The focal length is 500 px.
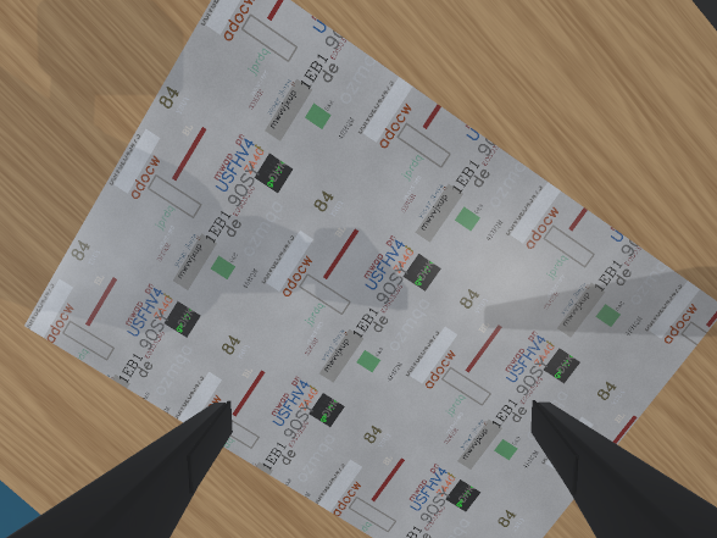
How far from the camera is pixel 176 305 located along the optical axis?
10.17 inches

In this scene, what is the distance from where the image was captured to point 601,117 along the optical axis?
242mm

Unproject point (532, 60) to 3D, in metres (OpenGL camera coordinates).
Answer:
(0.083, 0.100, -0.239)

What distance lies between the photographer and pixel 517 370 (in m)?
0.260

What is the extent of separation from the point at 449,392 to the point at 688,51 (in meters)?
0.203

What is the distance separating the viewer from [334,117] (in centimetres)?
24.4

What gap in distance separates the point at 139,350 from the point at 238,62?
15.4cm

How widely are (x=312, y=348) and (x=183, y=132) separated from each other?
12.5cm

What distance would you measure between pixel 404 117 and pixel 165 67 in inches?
4.62

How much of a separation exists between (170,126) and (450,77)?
0.453 feet

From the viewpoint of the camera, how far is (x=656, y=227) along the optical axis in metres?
0.248

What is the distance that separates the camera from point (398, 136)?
0.244 m

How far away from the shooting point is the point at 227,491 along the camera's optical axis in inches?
10.73

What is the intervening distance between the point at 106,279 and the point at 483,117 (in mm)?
206

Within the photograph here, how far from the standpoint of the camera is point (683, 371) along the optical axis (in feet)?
0.848

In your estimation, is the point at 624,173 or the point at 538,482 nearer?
the point at 624,173

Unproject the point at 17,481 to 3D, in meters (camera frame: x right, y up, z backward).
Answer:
(-0.187, -0.116, -0.274)

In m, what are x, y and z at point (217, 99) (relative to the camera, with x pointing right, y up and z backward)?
(-0.068, 0.082, -0.244)

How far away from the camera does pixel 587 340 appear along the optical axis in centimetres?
25.7
